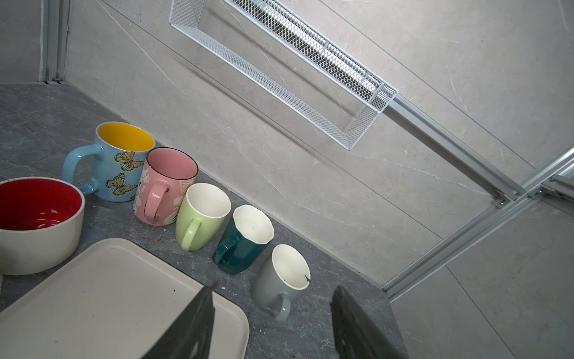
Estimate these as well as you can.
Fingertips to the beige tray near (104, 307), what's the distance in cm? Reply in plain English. Straight-line range from the fingertips to the beige tray: 29.6 cm.
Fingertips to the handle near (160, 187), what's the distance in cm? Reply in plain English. Straight-line range from the fingertips to the handle near (160, 187): 28.1 cm.
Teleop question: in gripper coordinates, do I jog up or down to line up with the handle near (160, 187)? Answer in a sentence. To aim directly at the handle near (160, 187), the end effector must shift, in its own frame, down.
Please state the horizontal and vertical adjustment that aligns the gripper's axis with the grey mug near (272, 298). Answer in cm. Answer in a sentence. The in-plane displacement from the gripper axis to the grey mug near (272, 298) amounts to 0.9 cm to the left and 23.1 cm down.
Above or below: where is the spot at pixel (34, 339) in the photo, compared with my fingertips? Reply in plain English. In the photo, the spot at pixel (34, 339) is below the fingertips.
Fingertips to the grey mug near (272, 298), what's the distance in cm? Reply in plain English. Straight-line range from the fingertips to the grey mug: 28.0 cm.
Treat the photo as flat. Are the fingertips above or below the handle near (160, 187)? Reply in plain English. In the photo, the fingertips are below the handle near (160, 187).
